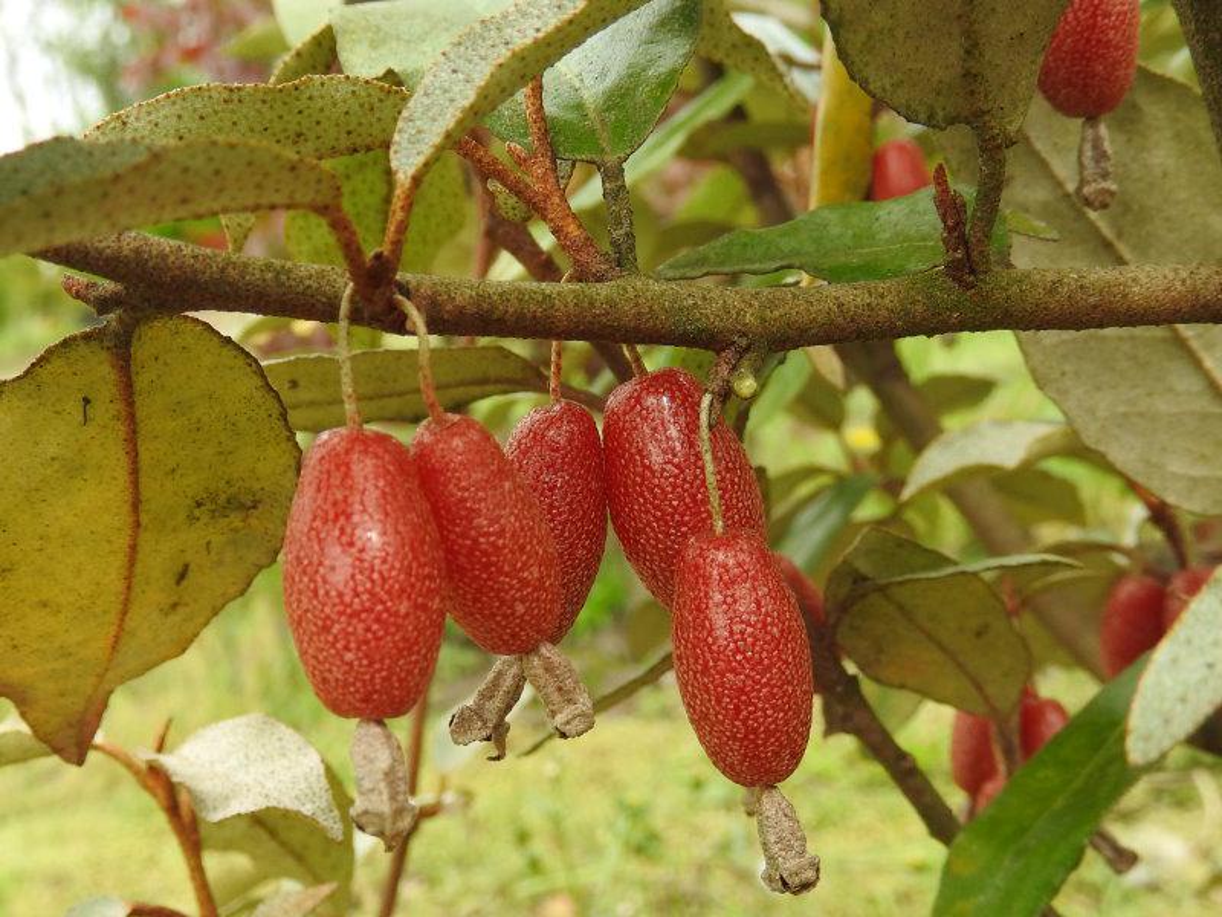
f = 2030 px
Estimate, in the real 3D scene, the distance from the thin stem near <347, 359> to the green leaf near <831, 243>. Answer in a sentence. -> The segment joining the thin stem near <347, 359> and the green leaf near <831, 243> has a length of 4.1 cm.
Ranking the thin stem near <347, 359> and the green leaf near <831, 243> by distance from the camera, which comes out farther? Answer in a sentence. -> Checking the thin stem near <347, 359> against the green leaf near <831, 243>, the farther from the camera turns out to be the green leaf.
What's the camera depth reading for the dried calyx on berry tip near <381, 784>? Answer in a sentence. -> The distance from the camera to the dried calyx on berry tip near <381, 784> comes out to 12.0 cm.
How far does the elongated oval fruit near <364, 575> extend at its longest? Answer in a sentence. -> At full length, the elongated oval fruit near <364, 575> measures close to 1.7 cm.
I'm curious how wide the elongated oval fruit near <364, 575> is. Answer in a sentence. -> The elongated oval fruit near <364, 575> is roughly 0.9 cm across.
Depth estimate for the elongated oval fruit near <364, 575>, please. Answer in a sentence. -> The elongated oval fruit near <364, 575> sits 11.9 cm from the camera.
